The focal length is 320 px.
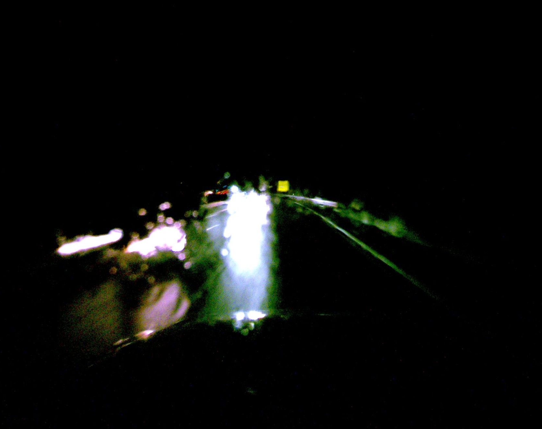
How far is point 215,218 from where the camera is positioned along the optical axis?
10.3 metres

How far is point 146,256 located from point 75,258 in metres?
3.02

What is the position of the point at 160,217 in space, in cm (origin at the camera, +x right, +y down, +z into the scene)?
(-260, 8, 764)

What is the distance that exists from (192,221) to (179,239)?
3.18 ft

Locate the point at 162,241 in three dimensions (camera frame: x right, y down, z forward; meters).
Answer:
(-2.41, 0.58, 7.26)

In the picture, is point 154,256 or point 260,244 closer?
point 154,256

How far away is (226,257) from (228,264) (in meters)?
0.32

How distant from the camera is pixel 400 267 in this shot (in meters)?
5.91

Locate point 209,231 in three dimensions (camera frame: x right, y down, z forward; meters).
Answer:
(-1.86, 0.50, 9.79)

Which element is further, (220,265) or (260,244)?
(260,244)

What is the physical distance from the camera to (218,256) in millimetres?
7836

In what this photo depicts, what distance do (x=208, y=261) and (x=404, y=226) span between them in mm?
5032

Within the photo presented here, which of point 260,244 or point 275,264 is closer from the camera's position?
point 275,264

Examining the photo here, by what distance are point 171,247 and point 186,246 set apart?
1.34 feet

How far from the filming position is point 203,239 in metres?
9.04

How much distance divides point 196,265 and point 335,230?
255 inches

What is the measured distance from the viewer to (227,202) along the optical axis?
78.2m

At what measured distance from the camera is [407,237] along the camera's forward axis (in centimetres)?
787

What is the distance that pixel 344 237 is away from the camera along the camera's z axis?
414 inches

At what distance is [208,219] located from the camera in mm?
9466

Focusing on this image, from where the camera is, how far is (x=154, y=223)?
7.47 meters
